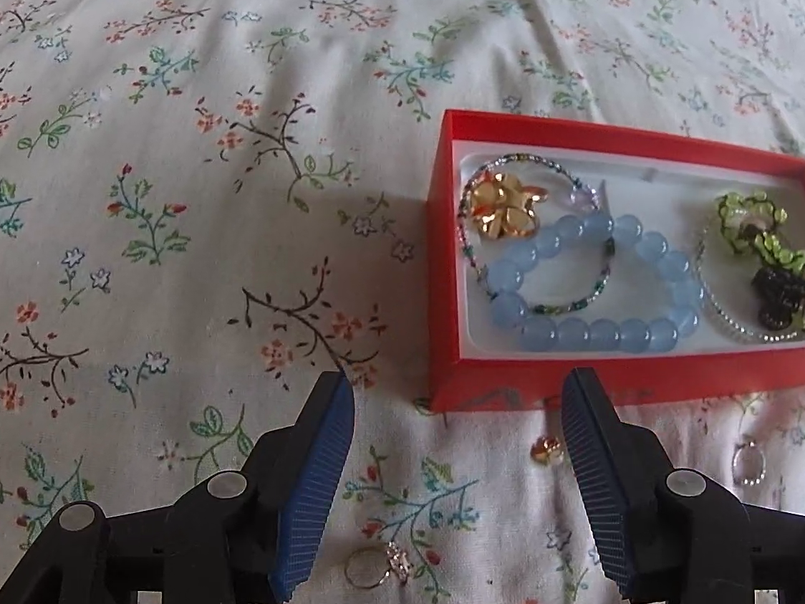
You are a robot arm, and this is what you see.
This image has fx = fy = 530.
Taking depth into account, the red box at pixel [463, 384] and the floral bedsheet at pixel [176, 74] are 20 cm apart.
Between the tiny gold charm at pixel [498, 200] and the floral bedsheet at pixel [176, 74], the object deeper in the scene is the floral bedsheet.
